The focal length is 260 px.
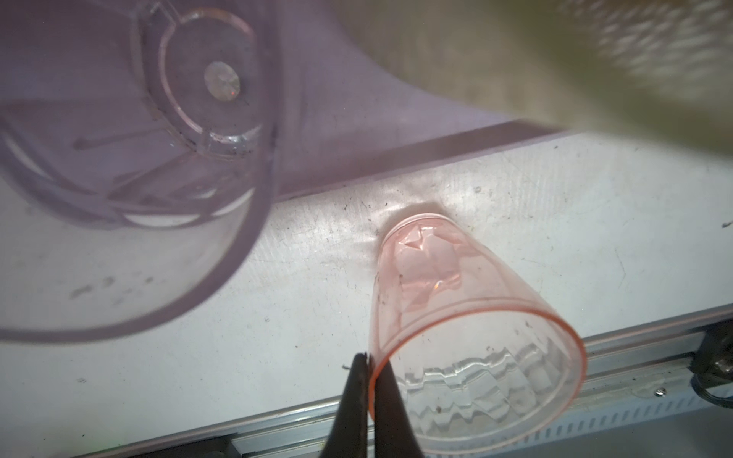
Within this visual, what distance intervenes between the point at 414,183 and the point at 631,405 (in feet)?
1.01

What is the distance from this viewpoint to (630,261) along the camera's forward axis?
0.570ft

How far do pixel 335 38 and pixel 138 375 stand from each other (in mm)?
234

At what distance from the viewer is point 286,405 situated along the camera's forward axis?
204 millimetres

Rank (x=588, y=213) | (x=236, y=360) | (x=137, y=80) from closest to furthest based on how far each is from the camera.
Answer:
(x=137, y=80) → (x=588, y=213) → (x=236, y=360)

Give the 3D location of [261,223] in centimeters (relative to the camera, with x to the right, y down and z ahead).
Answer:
(-5.8, -0.1, 13.8)

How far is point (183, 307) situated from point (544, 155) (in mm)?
224

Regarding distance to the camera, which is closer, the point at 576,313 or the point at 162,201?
the point at 162,201

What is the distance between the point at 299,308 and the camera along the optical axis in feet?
0.54

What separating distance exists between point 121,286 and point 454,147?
198 mm

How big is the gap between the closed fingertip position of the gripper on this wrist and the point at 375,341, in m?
0.02

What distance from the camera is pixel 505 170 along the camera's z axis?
0.14 m

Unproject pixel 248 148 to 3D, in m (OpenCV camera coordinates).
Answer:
(-0.056, -0.034, 0.120)

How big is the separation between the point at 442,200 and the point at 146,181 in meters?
0.15

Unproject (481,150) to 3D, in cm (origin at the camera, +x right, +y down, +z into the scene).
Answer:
(5.8, -3.6, 13.1)

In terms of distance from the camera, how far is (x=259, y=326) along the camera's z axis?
0.17 metres

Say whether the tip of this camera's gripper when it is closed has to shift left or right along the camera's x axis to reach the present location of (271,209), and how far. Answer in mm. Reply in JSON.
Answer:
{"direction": "left", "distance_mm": 50}

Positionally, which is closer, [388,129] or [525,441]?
[388,129]

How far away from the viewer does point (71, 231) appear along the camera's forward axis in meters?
0.13

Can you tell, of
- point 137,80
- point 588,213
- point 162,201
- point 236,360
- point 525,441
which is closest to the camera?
point 137,80

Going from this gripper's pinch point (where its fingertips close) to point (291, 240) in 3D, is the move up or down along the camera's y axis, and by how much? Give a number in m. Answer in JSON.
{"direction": "up", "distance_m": 0.043}

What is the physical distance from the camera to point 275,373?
188 millimetres

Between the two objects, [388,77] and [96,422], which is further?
[96,422]

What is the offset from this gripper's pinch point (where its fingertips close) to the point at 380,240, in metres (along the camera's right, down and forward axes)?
(0.008, -0.043, 0.055)

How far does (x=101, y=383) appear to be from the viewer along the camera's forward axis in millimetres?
177

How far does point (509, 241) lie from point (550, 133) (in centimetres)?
6.0

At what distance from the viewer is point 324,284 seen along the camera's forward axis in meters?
0.16
